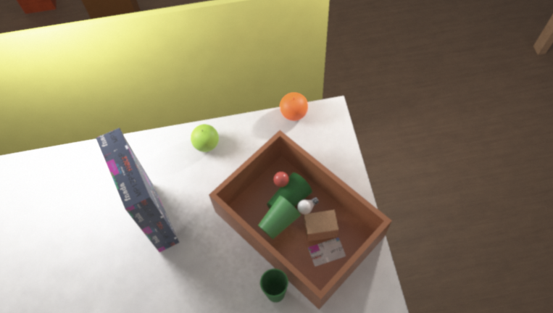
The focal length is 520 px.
> is the camera less than 0.9 m away from the cup seen at (292, 190)
no
> The card seen at (326, 251) closer than 0.95 m to the lens?
no
> I'd like the distance from the camera to the box seen at (320, 225).
Its depth is about 1.32 m.
> How much distance separates the camera from the spot at pixel (393, 117)?
2.52 m.
